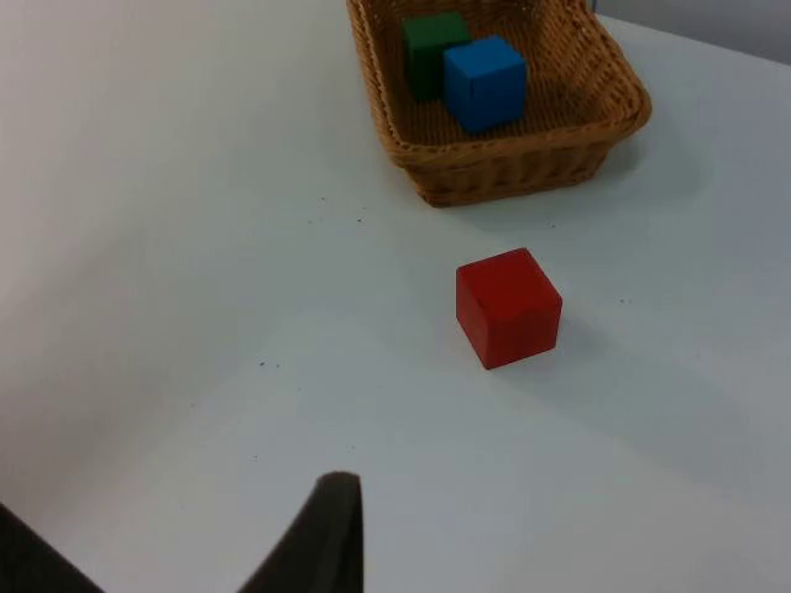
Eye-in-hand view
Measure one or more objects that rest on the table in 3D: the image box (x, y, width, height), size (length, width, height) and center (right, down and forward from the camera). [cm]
red cube: [456, 248, 106, 121], [5.1, 4.9, 5.1], [6.8, 1.1, 47.3] cm

